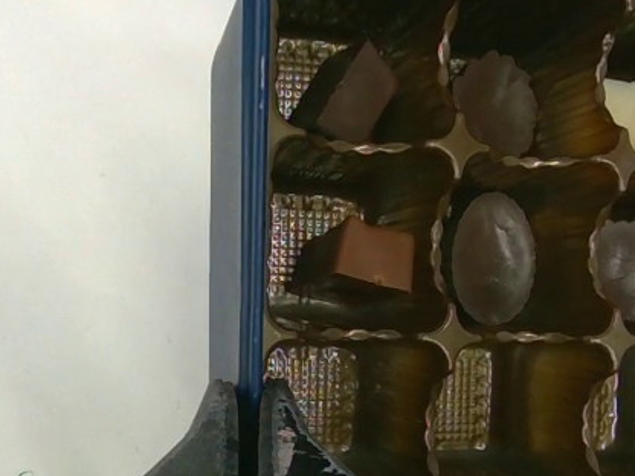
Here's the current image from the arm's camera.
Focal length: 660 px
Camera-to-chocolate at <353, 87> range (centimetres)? 16.2
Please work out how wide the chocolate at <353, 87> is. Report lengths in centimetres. 2.0
